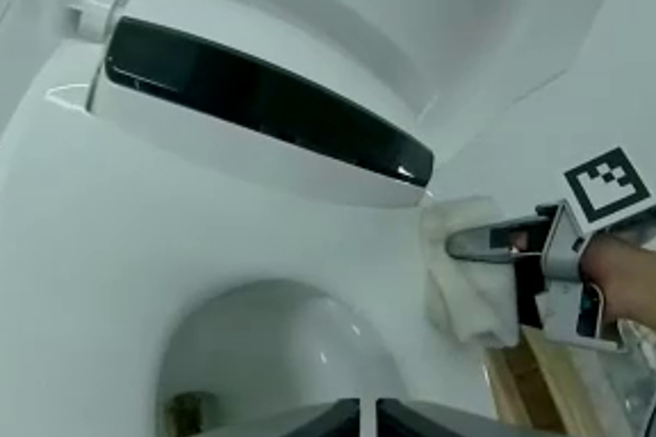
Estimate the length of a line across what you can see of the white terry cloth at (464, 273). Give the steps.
Physical size ≈ 8.4 cm
Opposite edges: (426, 276), (513, 271)
Apparent size = √((513 − 426)² + (276 − 271)²) = 87 px
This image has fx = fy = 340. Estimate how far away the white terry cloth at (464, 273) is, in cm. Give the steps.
Depth = focal length × physical size / apparent size = 340 × 8.4 / 87 = 32.8 cm
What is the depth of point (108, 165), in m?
0.16
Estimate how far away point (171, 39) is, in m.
0.17
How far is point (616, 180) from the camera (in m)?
0.22
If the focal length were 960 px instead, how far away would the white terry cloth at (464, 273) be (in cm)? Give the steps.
Depth = focal length × physical size / apparent size = 960 × 8.4 / 87 = 92.7 cm
